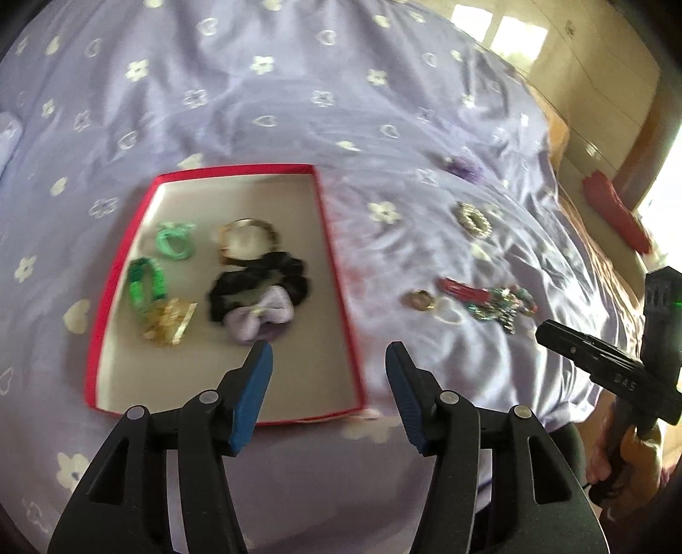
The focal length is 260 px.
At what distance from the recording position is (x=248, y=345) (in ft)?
0.631

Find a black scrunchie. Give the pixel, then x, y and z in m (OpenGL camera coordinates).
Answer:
(257, 279), at (-0.060, 0.001, -0.217)

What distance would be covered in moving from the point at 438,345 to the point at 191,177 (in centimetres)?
34.1

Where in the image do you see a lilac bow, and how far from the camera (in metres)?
(264, 318), 0.185 metres

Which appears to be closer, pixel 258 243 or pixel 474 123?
pixel 258 243

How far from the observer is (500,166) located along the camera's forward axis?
555 millimetres

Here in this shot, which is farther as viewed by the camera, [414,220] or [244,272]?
[414,220]

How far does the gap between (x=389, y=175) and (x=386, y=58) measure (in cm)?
32.0

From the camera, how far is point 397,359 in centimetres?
9.8

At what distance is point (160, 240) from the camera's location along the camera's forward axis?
22.6cm

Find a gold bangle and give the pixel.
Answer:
(249, 240)

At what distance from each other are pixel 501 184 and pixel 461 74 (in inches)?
11.97

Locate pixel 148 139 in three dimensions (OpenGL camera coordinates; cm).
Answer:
(-28.5, 22.3, -30.1)

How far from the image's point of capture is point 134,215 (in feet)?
0.731

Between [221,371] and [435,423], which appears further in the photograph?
[221,371]

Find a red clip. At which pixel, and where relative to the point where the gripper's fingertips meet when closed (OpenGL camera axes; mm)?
(462, 290), offset (147, 24, -133)

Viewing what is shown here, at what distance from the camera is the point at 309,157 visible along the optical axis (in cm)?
35.0

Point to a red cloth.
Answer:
(614, 212)

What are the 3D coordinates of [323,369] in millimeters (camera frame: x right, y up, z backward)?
(-4, -67, -190)

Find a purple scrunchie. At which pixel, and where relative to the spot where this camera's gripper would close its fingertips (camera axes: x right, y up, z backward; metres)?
(464, 166), offset (0.259, 0.252, -0.292)

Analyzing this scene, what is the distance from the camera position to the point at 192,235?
25.2cm

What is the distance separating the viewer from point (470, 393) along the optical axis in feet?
0.612

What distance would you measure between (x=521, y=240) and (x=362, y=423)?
1.313 ft
